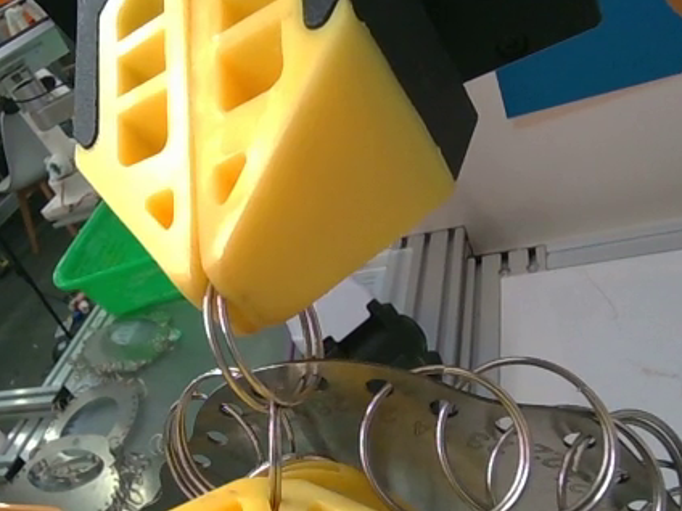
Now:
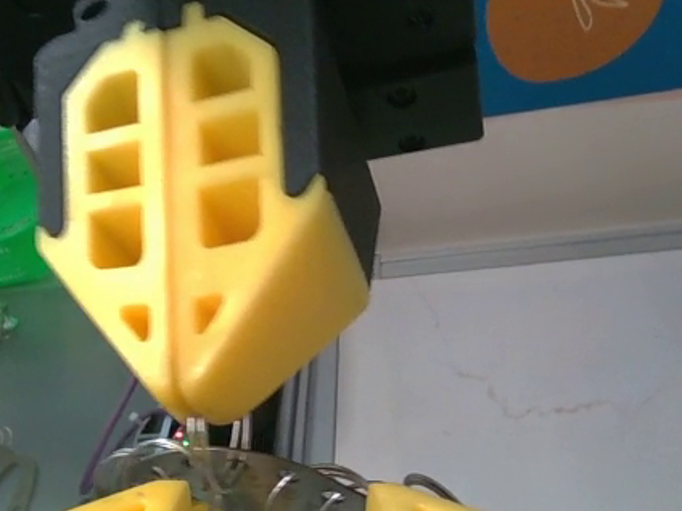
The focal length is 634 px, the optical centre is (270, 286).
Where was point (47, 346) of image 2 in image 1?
[207, 355]
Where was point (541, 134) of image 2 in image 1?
out of view
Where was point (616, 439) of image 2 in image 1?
out of view
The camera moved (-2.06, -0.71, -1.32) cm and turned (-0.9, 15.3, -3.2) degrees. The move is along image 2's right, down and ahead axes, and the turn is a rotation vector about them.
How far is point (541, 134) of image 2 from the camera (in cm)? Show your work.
In image 1: out of view, so can't triangulate
Depth by eye ≈ 69.4 cm
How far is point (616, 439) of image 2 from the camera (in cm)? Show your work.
In image 1: out of view, so can't triangulate
Depth by eye ≈ 50.6 cm
